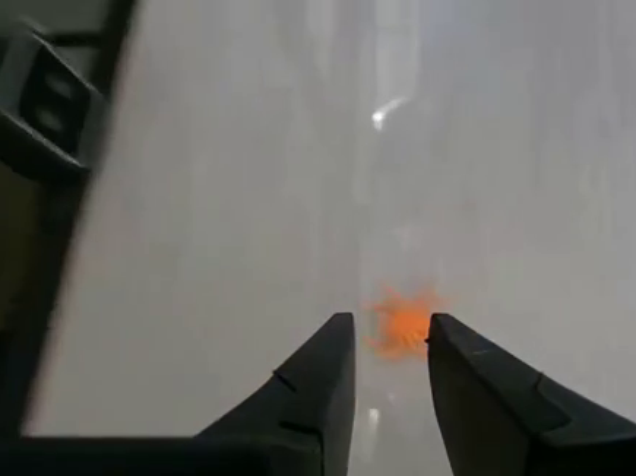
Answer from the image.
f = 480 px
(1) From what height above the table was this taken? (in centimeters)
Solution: ~17.7 cm.
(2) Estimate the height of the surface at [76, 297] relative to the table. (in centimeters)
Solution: ~0.0 cm.
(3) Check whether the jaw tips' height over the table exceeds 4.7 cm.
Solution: Yes.
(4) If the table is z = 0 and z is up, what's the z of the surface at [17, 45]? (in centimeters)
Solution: ~5.2 cm.
